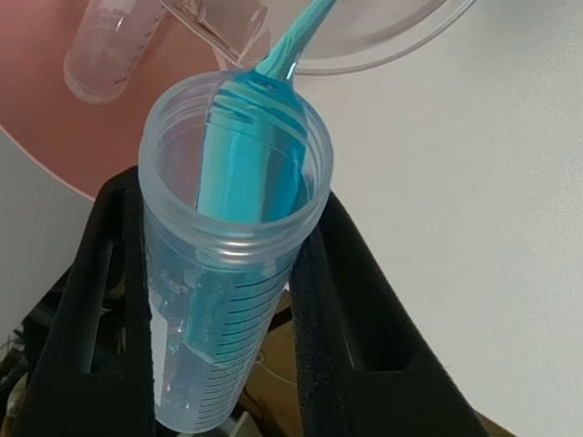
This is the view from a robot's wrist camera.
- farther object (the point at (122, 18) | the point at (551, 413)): The point at (551, 413)
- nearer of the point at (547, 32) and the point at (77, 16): The point at (547, 32)
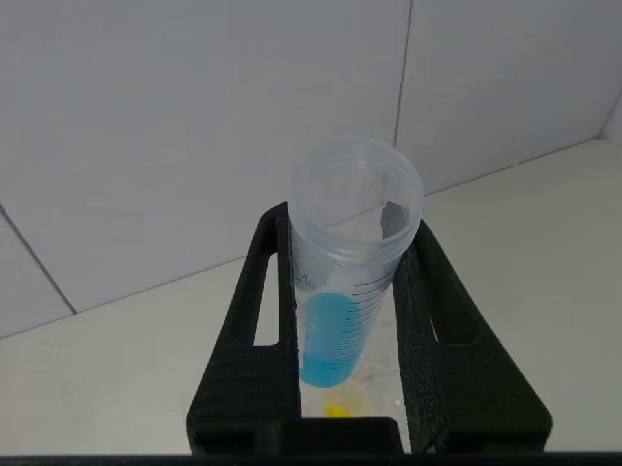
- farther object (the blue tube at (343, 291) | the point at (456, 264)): The point at (456, 264)
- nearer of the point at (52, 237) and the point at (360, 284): The point at (360, 284)
